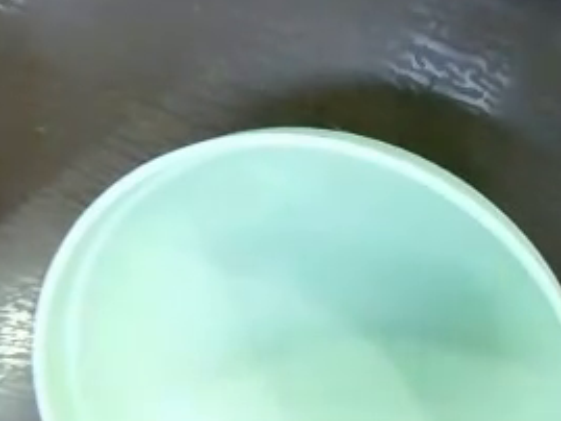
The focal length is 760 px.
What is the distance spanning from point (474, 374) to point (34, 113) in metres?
0.14

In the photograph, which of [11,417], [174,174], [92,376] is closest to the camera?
[174,174]

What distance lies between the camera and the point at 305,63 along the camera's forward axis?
0.17 m

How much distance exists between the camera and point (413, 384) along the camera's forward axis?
0.18 metres

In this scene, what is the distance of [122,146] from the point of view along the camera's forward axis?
19.7 cm

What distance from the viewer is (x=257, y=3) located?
0.17 meters

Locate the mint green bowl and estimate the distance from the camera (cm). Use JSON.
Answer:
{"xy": [311, 347], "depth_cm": 18.4}

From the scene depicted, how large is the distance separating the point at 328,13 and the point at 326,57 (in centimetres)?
1.0

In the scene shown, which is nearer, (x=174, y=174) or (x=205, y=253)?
(x=174, y=174)

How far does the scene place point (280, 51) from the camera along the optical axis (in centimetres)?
17.6

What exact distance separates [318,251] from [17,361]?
0.11 meters

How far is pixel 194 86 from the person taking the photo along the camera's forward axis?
186mm

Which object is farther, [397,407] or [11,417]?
[11,417]

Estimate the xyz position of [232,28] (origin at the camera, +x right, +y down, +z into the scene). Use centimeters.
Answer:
(-1.2, -4.4, 17.9)

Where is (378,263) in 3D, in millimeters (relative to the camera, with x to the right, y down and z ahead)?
(23, 12, 174)

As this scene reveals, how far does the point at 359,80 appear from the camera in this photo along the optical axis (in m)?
0.17

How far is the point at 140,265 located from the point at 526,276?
87 millimetres

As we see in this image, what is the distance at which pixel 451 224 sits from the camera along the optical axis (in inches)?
6.43
